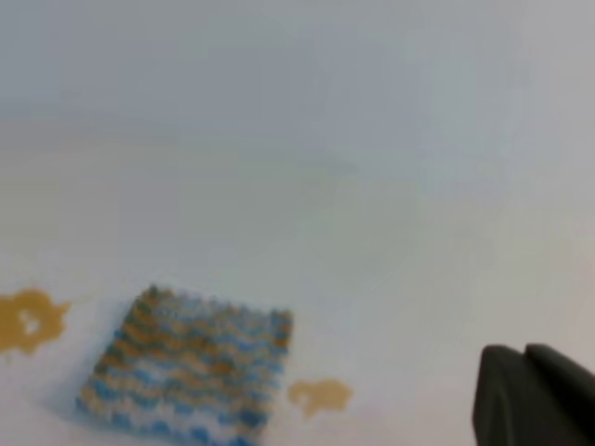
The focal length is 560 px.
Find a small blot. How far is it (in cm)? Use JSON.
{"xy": [318, 395], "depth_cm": 34.2}
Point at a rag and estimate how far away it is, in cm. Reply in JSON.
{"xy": [191, 367], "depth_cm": 33.7}
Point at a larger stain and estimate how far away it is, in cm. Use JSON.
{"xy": [28, 319], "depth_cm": 35.5}
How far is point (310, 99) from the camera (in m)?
0.542
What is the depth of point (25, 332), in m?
0.346
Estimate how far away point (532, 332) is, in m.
0.415
